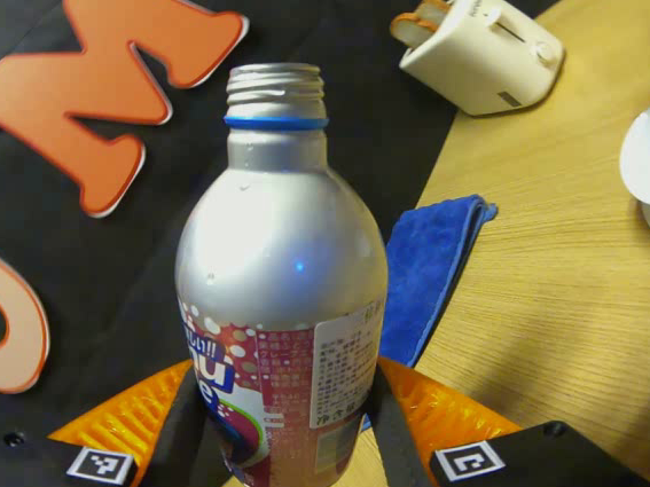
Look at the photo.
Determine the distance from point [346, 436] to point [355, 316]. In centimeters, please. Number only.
6.6
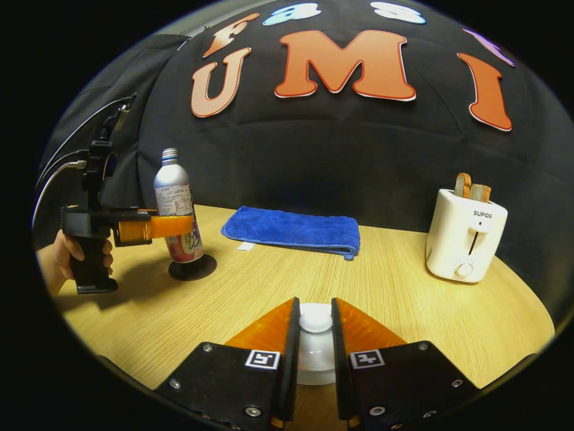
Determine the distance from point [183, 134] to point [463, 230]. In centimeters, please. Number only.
91.6
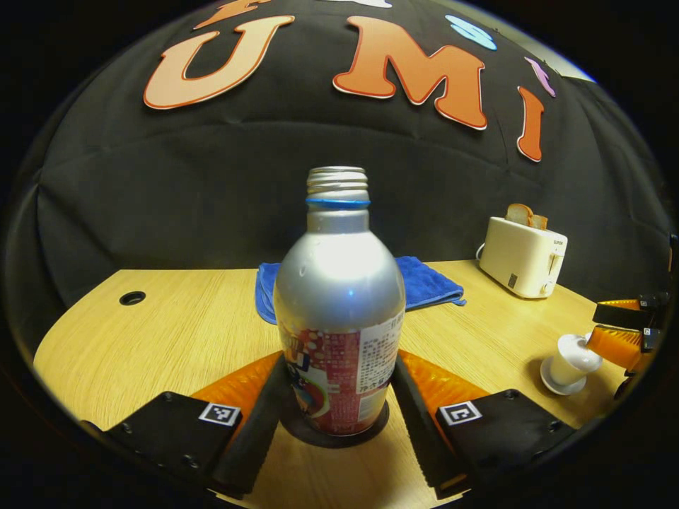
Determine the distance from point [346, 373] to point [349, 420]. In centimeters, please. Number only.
5.7
